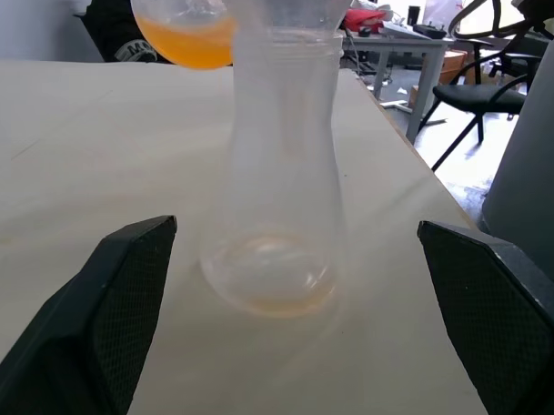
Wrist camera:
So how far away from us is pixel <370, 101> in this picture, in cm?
51.2
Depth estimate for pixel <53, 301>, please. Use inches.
2.4
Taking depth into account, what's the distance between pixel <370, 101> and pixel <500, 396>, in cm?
49.1
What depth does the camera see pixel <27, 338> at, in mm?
56
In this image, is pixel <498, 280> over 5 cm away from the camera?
yes
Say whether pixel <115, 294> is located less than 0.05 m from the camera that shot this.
no
